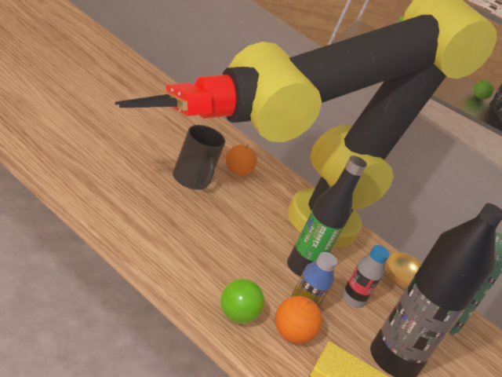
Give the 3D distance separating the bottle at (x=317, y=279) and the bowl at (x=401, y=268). ~30 cm.
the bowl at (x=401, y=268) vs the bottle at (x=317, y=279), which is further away The bowl.
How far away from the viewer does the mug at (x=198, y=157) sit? ~136 cm.
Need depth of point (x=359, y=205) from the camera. ~137 cm.
